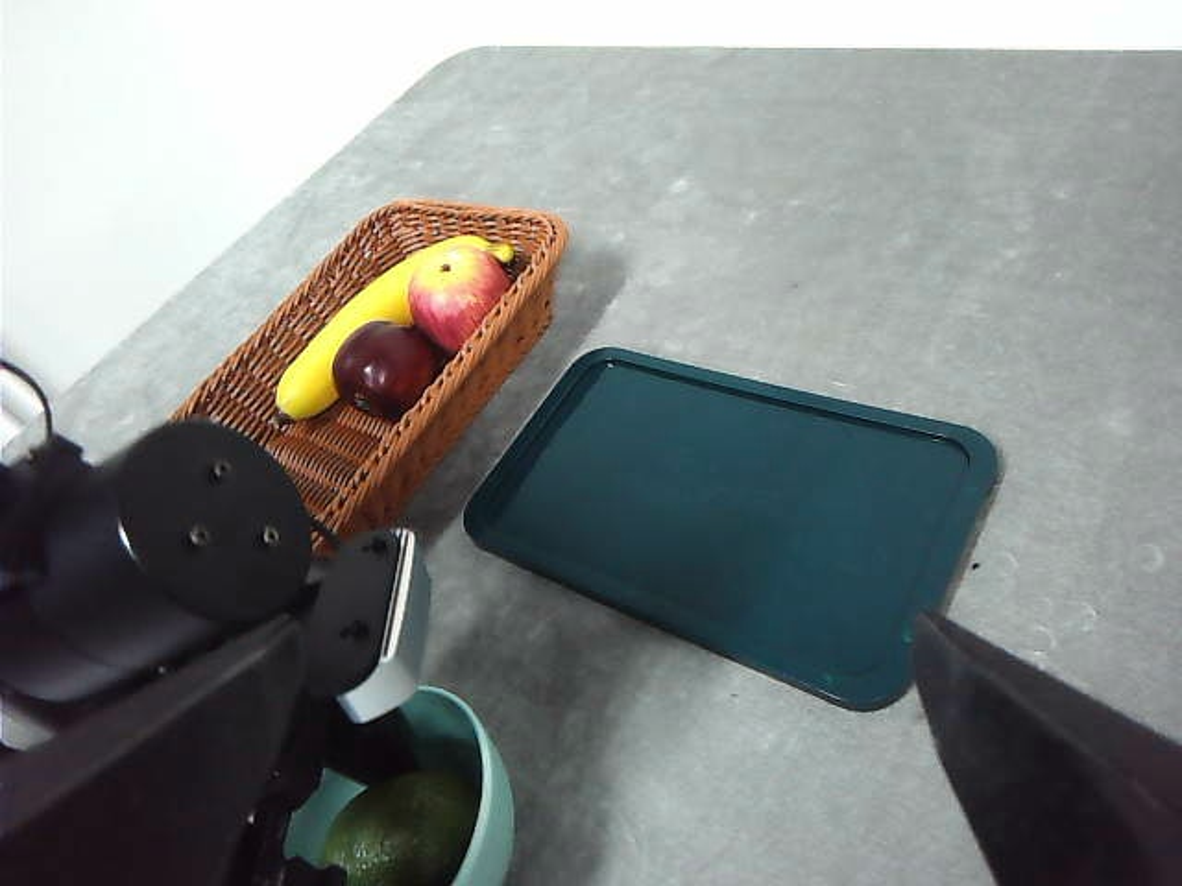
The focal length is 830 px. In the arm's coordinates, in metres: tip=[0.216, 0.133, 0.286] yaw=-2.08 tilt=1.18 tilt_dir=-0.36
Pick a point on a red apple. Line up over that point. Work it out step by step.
Red apple: at (457, 287)
Where the gripper would land: below the image
Error right in the image ~ -0.159 m
Error up in the image ~ 0.383 m
Image right, in the arm's axes = (cos(yaw), sin(yaw)) = (cos(-2.08), sin(-2.08)) = (-0.487, -0.873)
Image up, in the arm's axes = (-sin(yaw), cos(yaw)) = (0.873, -0.487)
Move = error right * image right + error up * image up = -0.159 * (-0.487, -0.873) + 0.383 * (0.873, -0.487) = (0.412, -0.048) m
Goal = tip + move = (0.216, 0.133) + (0.412, -0.048) = (0.628, 0.085) m
Length of the move = sqrt(0.412**2 + (-0.048)**2) = 0.415 m
Lined up before the move (within 0.02 m)? 0.415 >= 0.02, so no
